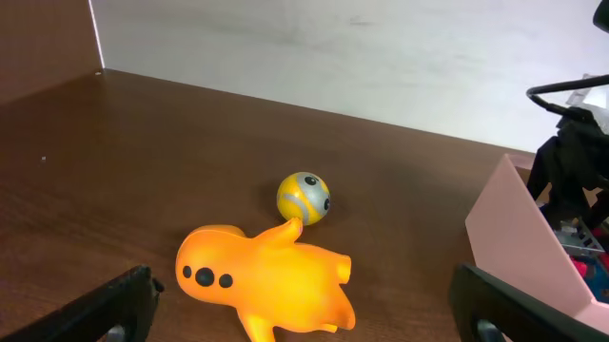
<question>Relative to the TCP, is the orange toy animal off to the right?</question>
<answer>nope</answer>
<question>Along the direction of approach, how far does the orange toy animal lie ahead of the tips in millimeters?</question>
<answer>88 mm</answer>
